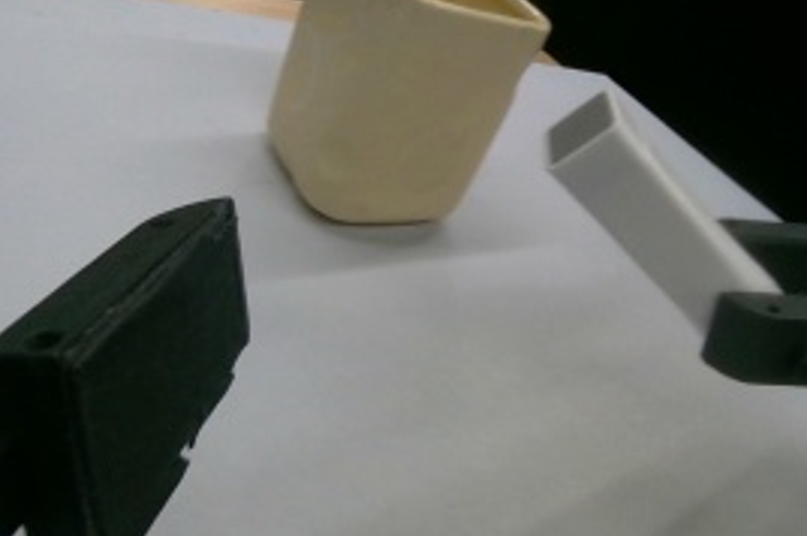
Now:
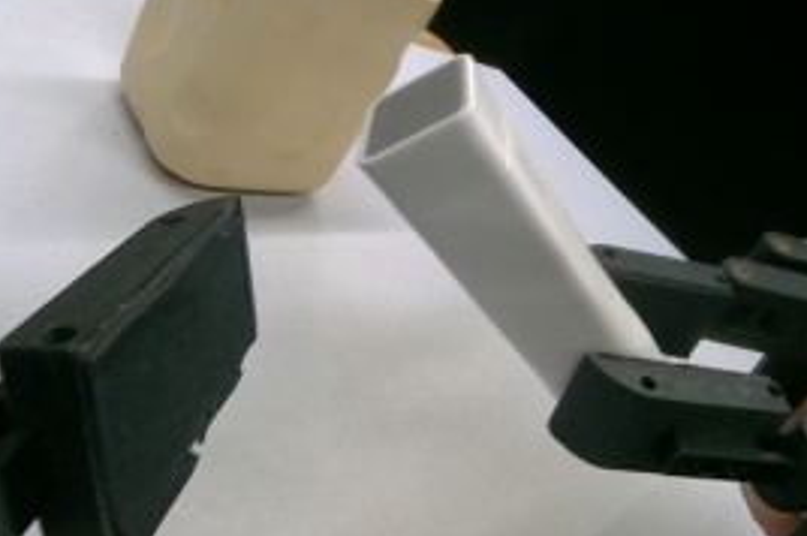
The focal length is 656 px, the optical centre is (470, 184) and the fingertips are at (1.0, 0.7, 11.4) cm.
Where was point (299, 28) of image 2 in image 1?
[425, 74]
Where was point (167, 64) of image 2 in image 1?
[309, 117]
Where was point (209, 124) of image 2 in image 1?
[351, 167]
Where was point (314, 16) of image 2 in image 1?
[438, 62]
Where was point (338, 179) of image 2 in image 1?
[464, 202]
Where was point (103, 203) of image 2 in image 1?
[263, 245]
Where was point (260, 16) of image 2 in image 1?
[390, 68]
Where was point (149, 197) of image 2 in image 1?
[300, 236]
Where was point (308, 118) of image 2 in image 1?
[437, 153]
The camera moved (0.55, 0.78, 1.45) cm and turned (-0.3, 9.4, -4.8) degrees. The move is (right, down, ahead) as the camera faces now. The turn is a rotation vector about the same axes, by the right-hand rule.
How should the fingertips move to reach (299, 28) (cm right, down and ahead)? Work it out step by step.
In image 1: (425, 74)
Lens distortion: small
Without the rotation = (425, 74) rotated by (0.3, -9.4, 4.8) degrees = (325, 60)
Disparity in y = 60 - 28 = 32 px
Pixels from centre = 60 - 184 = -124 px
Depth = (focal length * move down - pixels from centre * move ahead) / disparity = (656 * 0.78 - (-124) * 1.45) / 32 = (511.68 - (-179.8)) / 32 = 691.48 / 32 = 21.6 cm
Right of the camera = (x - centre x) * depth / focal length = (299 - 470) * 21.6 / 656 = -5.6 cm
Down from the camera = (y - centre y) * depth / focal length = (28 - 184) * 21.6 / 656 = -5.1 cm
Offset = (right, down, depth) - fingertips = (-5.6, -5.1, 21.6) - (1.0, 0.7, 11.4) = (-6.6, -5.8, 10.2) cm
Would the fingertips close on that exact spot? no
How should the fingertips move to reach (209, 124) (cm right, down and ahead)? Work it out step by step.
In image 1: (351, 167)
Lens distortion: small, but the shift is too small to rely on once the turn is undone
Depth by eye: about 24.0 cm
Right of the camera = (x - centre x) * depth / focal length = (209 - 470) * 24.0 / 656 = -9.5 cm
Down from the camera = (y - centre y) * depth / focal length = (124 - 184) * 24.0 / 656 = -2.2 cm
Offset = (right, down, depth) - fingertips = (-9.5, -2.2, 24.0) - (1.0, 0.7, 11.4) = (-10.5, -2.9, 12.6) cm
Would the fingertips close on that exact spot? no
